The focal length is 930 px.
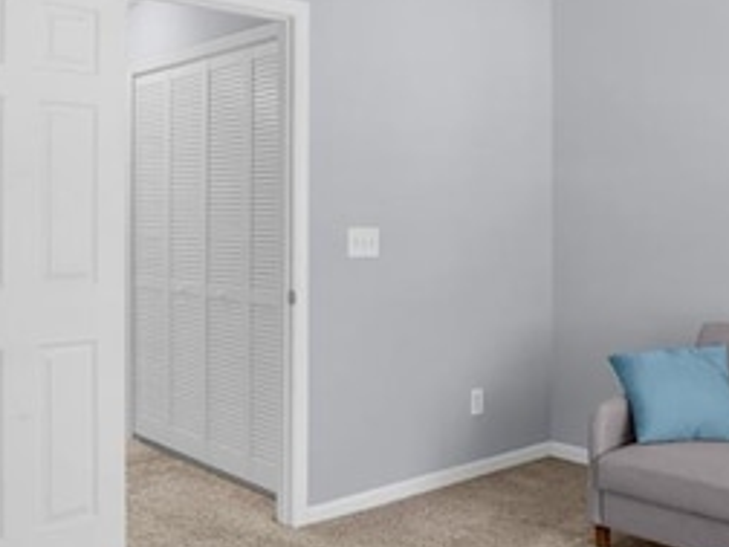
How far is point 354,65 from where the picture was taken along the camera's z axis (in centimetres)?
391

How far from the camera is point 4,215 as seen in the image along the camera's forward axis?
2880mm

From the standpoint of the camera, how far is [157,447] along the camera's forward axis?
5.04m

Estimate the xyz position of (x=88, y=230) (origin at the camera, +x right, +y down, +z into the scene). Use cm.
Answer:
(-93, -15, 309)

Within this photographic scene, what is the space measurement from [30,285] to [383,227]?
1.62 m

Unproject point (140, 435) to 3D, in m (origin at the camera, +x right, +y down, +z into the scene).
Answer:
(-1.26, 0.90, 5.20)

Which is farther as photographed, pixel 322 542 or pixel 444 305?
pixel 444 305

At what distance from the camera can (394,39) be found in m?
4.06

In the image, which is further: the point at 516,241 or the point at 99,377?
the point at 516,241

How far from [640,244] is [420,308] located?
1.15 metres

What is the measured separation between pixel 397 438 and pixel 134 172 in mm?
2161

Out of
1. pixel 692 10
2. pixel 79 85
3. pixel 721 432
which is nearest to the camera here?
pixel 79 85

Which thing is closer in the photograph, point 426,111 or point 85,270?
point 85,270

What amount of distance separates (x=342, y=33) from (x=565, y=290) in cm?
184

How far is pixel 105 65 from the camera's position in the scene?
3084 millimetres

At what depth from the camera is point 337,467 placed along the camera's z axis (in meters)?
3.95

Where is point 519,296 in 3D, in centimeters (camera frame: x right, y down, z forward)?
(77, 11, 471)

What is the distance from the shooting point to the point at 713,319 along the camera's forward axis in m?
4.31

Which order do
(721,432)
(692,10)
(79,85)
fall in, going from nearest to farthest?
(79,85)
(721,432)
(692,10)

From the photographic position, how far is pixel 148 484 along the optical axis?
4.36 m

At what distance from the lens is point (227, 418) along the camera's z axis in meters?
4.44

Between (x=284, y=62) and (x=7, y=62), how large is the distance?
3.97 feet

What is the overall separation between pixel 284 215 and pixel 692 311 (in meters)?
1.98
